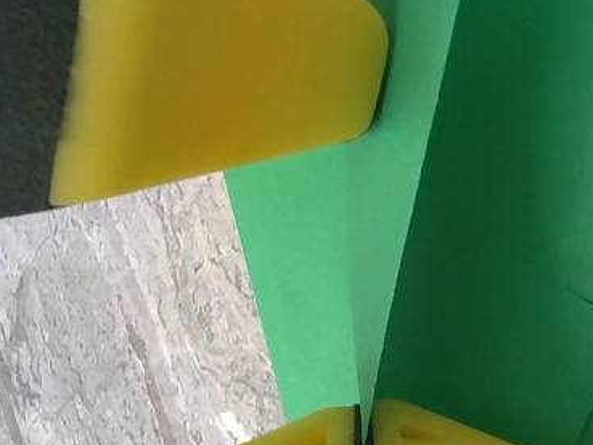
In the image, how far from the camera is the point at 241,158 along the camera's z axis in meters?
0.07

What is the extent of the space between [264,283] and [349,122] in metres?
0.05

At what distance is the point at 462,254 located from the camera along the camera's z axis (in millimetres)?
92

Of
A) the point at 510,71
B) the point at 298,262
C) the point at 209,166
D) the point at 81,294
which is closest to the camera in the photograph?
the point at 209,166

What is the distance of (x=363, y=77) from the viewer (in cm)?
7.8

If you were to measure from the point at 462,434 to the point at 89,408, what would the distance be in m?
0.13

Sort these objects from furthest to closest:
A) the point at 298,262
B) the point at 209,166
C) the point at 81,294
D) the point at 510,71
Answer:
1. the point at 81,294
2. the point at 298,262
3. the point at 510,71
4. the point at 209,166

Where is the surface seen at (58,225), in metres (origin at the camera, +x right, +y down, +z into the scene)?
(-0.071, 0.001, 0.196)

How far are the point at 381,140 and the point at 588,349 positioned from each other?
4.2 centimetres

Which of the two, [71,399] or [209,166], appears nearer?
[209,166]

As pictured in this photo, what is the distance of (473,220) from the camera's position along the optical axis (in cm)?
9.1

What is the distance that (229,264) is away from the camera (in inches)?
5.34

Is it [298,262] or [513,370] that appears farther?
[298,262]

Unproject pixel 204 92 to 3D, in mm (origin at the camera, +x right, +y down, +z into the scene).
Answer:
(-9, -13, 61)

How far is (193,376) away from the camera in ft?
0.48

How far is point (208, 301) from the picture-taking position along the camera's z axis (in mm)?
141

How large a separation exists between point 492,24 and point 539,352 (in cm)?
4.7

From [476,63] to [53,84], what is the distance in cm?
6.0

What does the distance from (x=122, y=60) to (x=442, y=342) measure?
64 mm

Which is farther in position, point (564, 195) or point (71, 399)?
point (71, 399)

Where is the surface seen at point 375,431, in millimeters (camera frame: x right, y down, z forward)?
(10, 26, 80)

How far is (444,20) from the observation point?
82 mm

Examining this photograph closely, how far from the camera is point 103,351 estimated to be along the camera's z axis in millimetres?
175
